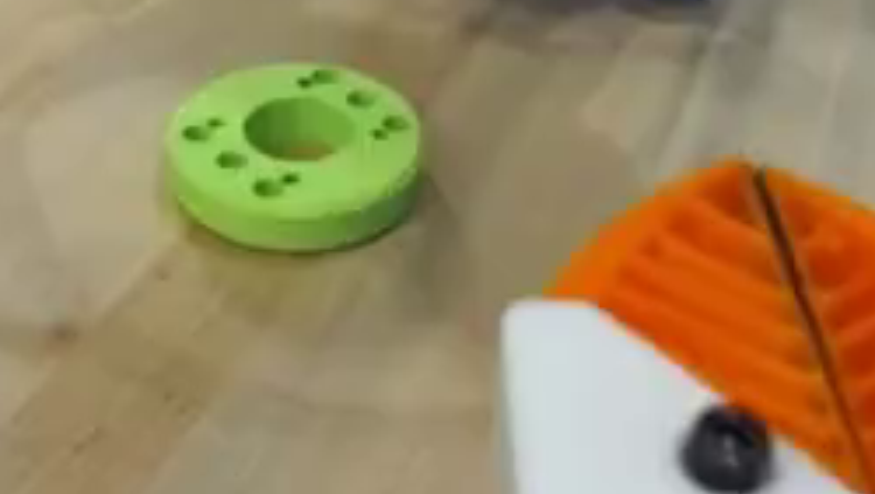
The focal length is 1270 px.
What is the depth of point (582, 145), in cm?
48.2
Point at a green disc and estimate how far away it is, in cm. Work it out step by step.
Position in the image: (292, 141)
Endpoints: (166, 157), (421, 157)
Size in the image = 421 - 166 = 255 px
Actual size: about 8.5 cm
Distance from the camera = focal length * actual size / size in the image = 1270 * 8.5 / 255 = 42.3 cm
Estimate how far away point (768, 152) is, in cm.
48.8
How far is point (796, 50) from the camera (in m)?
0.55
